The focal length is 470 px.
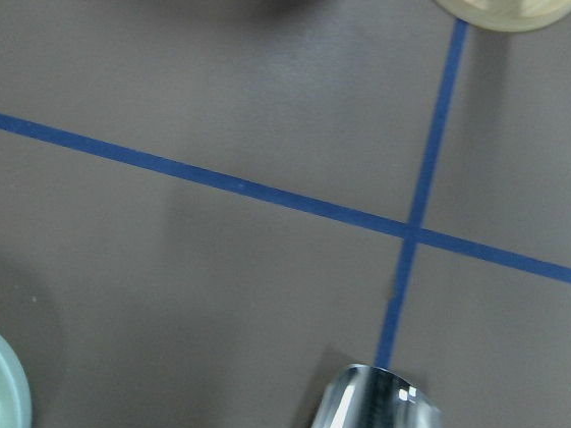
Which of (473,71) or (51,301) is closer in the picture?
(51,301)

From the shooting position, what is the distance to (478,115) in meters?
0.33

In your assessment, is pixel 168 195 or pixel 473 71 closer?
pixel 168 195

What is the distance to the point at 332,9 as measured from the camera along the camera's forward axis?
330 millimetres

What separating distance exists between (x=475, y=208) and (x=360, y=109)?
10.3 centimetres

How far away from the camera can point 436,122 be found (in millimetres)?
327

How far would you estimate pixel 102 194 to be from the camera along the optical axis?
29.9cm

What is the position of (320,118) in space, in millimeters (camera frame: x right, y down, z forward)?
(24, -65, 320)

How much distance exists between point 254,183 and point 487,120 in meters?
0.17

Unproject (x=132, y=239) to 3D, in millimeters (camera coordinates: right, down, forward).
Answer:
(-97, 17, 298)

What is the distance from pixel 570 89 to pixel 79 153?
345 millimetres

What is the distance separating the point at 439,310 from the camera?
31.3 centimetres

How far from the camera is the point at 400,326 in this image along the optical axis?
1.013 ft

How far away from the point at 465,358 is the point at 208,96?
0.24 m

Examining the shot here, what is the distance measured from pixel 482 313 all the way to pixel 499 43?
19.2cm

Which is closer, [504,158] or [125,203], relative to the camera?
[125,203]

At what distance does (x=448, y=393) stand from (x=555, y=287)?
4.04 inches

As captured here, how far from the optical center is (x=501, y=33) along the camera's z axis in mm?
341

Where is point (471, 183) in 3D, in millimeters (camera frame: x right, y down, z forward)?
(128, -21, 325)

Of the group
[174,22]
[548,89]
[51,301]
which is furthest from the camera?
[548,89]

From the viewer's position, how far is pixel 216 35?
31.9 centimetres

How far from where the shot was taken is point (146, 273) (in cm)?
29.7

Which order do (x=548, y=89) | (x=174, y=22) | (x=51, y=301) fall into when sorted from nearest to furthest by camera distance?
1. (x=51, y=301)
2. (x=174, y=22)
3. (x=548, y=89)
